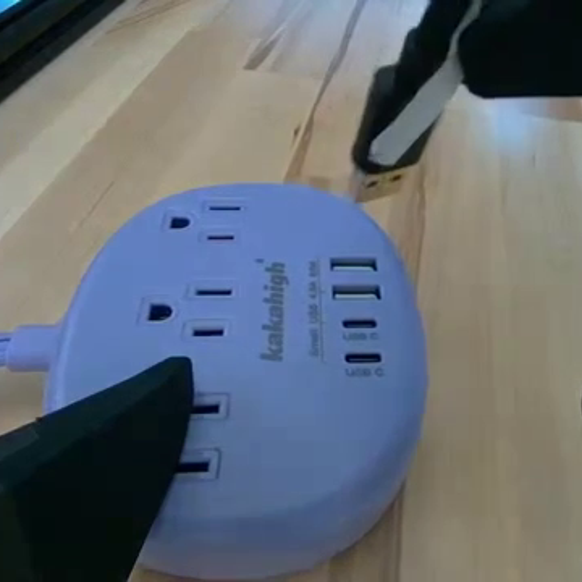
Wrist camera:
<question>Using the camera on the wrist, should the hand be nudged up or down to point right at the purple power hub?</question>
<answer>Up.</answer>
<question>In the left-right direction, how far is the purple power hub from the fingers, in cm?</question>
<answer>Left by 3.4 cm.</answer>
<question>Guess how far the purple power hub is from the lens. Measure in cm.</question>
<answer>13.2 cm.</answer>
